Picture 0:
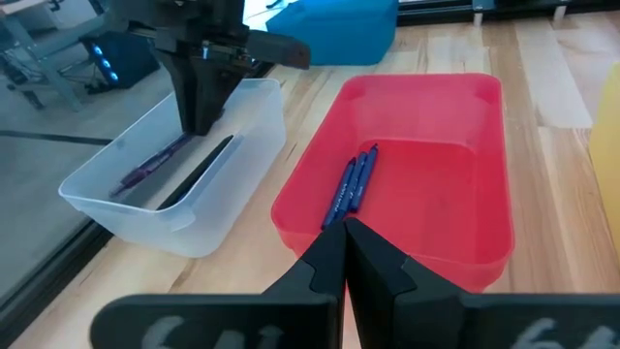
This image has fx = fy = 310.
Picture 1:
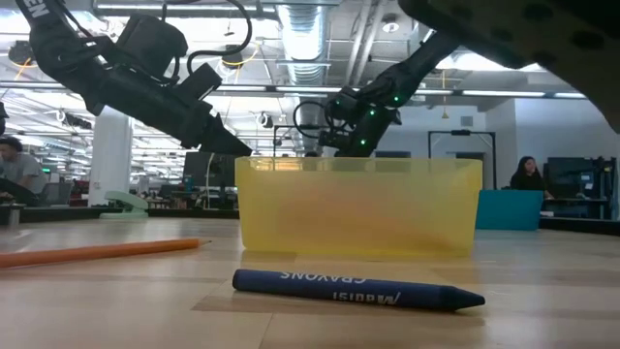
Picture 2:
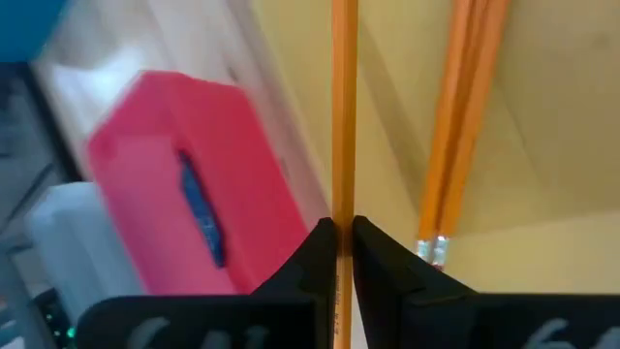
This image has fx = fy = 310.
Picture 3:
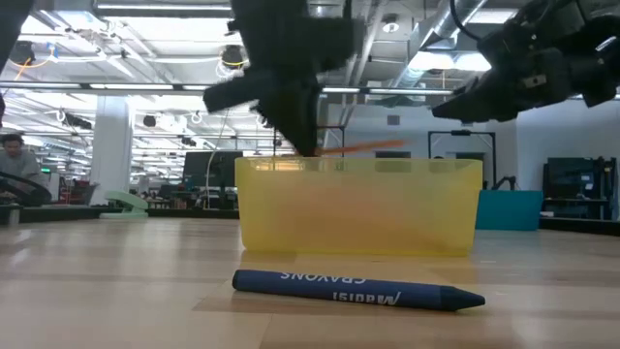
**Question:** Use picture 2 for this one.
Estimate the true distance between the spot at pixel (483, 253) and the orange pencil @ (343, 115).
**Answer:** ~12.6 cm

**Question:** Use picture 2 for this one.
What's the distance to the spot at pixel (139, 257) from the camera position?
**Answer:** 24.2 cm or so.

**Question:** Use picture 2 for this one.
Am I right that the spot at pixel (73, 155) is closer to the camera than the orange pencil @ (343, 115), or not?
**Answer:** no

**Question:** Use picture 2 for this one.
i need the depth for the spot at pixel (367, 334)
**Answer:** Close to 8.3 cm.

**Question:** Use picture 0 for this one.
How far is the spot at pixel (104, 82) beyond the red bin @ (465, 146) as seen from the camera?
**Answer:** The spot at pixel (104, 82) is 267.8 cm farther back.

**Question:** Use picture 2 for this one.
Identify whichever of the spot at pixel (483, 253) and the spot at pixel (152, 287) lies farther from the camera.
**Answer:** Probably the spot at pixel (152, 287).

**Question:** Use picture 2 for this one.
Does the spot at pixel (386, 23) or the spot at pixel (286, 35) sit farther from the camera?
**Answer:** My answer is the spot at pixel (286, 35).

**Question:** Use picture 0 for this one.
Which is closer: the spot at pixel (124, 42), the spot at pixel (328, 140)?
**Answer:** The spot at pixel (328, 140) is closer.

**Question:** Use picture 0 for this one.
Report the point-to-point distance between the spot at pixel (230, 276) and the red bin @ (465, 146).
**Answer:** Just about 23.7 cm.

